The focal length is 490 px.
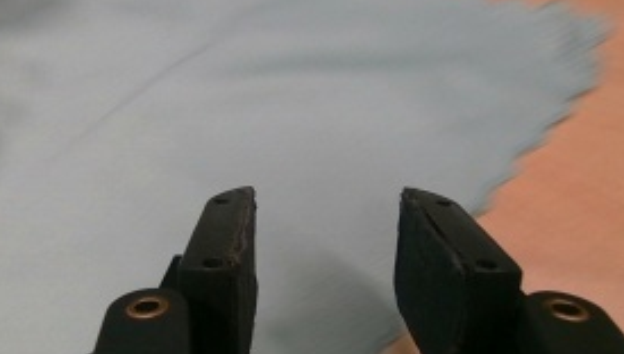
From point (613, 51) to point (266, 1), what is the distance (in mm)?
121

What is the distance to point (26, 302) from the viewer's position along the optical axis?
0.124 m

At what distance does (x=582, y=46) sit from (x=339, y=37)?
0.258 ft

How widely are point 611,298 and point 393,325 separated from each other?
0.166 ft

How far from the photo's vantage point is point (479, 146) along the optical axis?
0.145 metres

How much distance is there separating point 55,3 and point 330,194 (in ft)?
0.510

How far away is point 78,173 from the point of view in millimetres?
149

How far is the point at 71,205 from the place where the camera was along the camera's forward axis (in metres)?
0.142

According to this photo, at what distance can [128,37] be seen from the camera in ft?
0.618

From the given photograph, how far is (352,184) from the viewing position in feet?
0.458

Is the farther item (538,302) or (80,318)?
(80,318)

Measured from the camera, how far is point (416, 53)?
17.0 centimetres

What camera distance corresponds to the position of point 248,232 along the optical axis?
0.087 m

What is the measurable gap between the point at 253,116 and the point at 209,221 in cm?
7.6

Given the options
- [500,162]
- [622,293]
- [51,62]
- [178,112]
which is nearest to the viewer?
[622,293]

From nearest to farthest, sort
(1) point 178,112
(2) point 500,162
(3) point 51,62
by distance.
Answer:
(2) point 500,162 → (1) point 178,112 → (3) point 51,62

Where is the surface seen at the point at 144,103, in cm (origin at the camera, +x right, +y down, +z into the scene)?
(-5.7, -2.5, 16.5)

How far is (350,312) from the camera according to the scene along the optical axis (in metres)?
0.117

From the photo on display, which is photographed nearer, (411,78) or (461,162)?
(461,162)

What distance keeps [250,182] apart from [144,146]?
0.127 ft

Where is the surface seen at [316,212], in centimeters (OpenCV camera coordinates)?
(0.1, 1.0, 13.5)

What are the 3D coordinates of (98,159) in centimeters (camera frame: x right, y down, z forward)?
(-6.7, -0.5, 15.2)

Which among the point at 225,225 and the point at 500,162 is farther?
the point at 500,162
